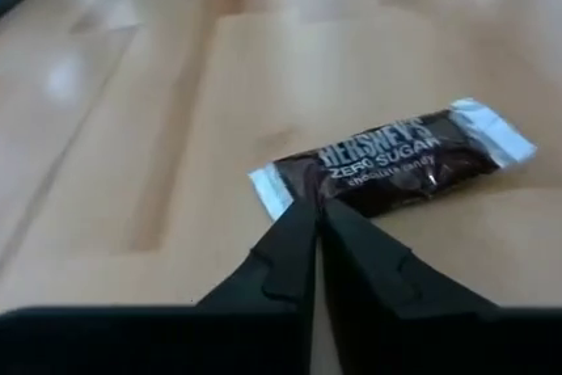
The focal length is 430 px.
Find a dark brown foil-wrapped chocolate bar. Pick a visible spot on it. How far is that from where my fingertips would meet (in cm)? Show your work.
Where the fingertips would meet: pixel (319, 217), depth ≈ 11.0 cm
Dark brown foil-wrapped chocolate bar: pixel (412, 157), depth ≈ 11.8 cm
Forward = object depth − fingertip depth = 11.8 − 11.0 = 0.8 cm
Right of the fingertips ≈ 2.6 cm
Down from the fingertips ≈ -1.5 cm
Total distance = √(forward² + right² + down²) = √(0.8² + 2.6² + (-1.5)²) = 3.1 cm
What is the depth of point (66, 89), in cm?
18.1
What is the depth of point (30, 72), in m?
0.197
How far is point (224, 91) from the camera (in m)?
0.166
